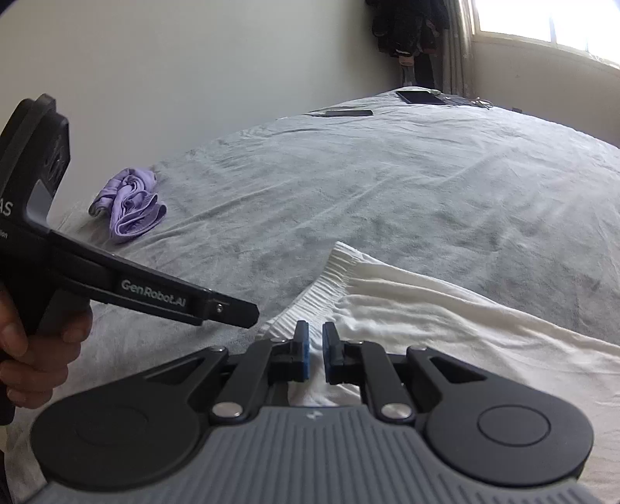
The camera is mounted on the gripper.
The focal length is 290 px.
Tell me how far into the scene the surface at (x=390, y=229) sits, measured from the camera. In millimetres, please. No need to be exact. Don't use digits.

three hundred millimetres

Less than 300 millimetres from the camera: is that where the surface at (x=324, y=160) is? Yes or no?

no

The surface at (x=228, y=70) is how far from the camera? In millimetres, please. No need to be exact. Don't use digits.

one thousand two hundred thirty-nine millimetres

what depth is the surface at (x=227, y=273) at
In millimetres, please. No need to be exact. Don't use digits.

two hundred eighty millimetres

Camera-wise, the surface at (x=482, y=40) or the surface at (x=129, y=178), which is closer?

the surface at (x=129, y=178)

